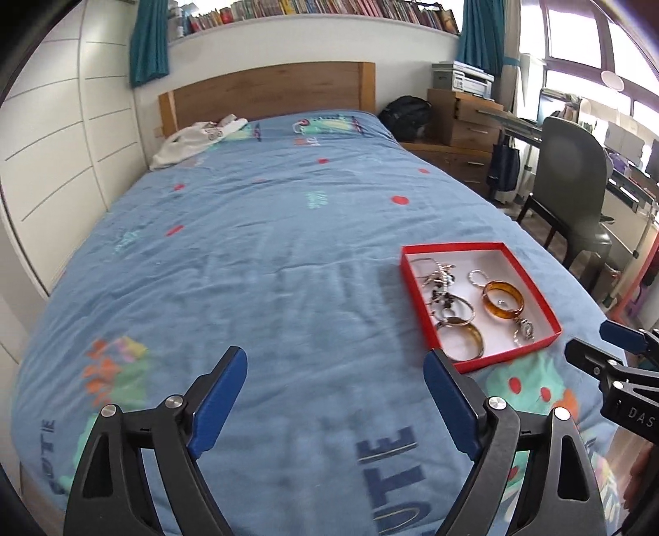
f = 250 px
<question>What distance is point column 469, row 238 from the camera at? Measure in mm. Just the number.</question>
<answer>458</answer>
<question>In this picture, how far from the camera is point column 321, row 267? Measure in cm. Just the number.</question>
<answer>39.7</answer>
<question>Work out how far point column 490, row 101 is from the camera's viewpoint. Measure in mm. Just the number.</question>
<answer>1204</answer>
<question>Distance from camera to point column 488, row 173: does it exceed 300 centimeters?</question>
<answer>no</answer>
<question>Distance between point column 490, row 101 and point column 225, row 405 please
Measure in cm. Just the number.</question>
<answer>207.4</answer>
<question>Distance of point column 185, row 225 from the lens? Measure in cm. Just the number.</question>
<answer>52.4</answer>
